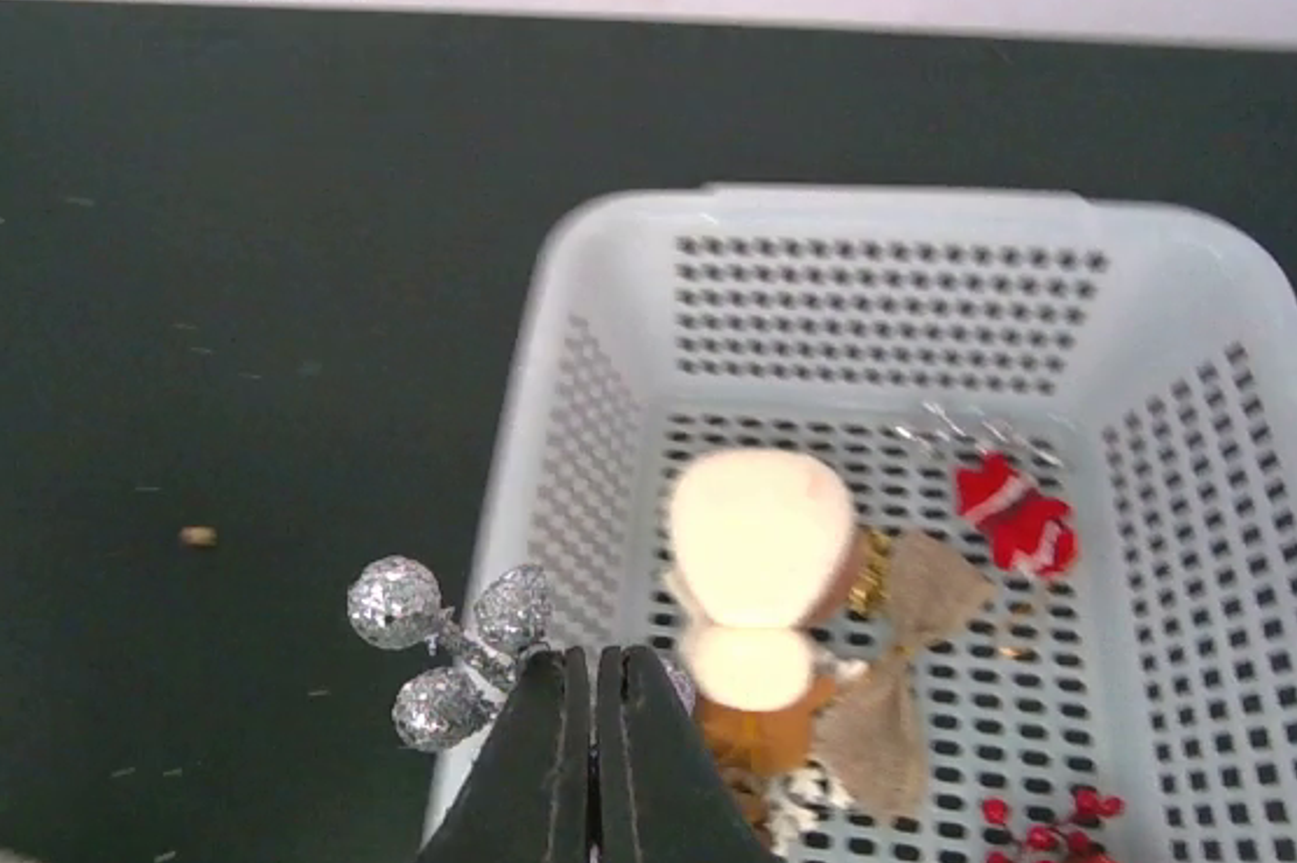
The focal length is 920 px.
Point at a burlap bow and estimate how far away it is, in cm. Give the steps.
Position in the image: (866, 735)
Opposite edges: (854, 802), (942, 544)
Size in the image = sqrt((942 - 854)^2 + (802 - 544)^2) = 273 px
True size ≈ 10.7 cm
Depth = focal length * true size / size in the image = 920 * 10.7 / 273 = 36.1 cm
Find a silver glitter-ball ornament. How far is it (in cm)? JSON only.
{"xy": [442, 707], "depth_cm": 9.3}
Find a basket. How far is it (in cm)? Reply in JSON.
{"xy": [1137, 339], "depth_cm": 35.7}
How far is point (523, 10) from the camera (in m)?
0.594
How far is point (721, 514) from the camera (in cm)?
37.1
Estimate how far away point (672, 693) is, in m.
0.079
